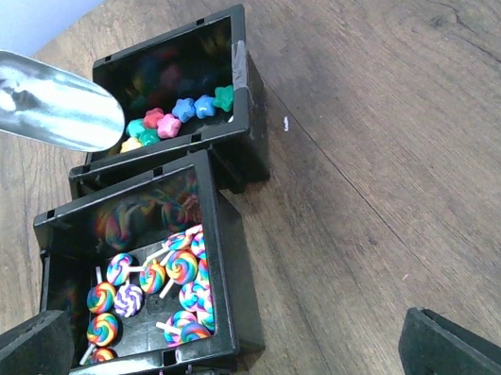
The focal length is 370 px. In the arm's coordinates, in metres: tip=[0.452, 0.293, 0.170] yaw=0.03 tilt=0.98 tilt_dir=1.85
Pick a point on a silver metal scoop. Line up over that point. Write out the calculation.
Silver metal scoop: pixel (20, 95)
Spot straight below the gripper: (324, 370)
Error right in the picture: about -0.192 m
Error up in the picture: about 0.189 m
Picture right, in the arm's axes = (cos(yaw), sin(yaw)) = (cos(0.03), sin(0.03)) = (1.000, 0.030)
Picture up, in the arm's axes = (-sin(yaw), cos(yaw)) = (-0.030, 1.000)
Move = error right * picture right + error up * picture up = -0.192 * (1.000, 0.030) + 0.189 * (-0.030, 1.000) = (-0.198, 0.183) m
Goal = tip + move = (0.452, 0.293) + (-0.198, 0.183) = (0.254, 0.476) m
Distance to move = sqrt((-0.198)^2 + 0.183^2) = 0.270 m
Lined up before moving (within 0.02 m)? 0.270 >= 0.02, so no
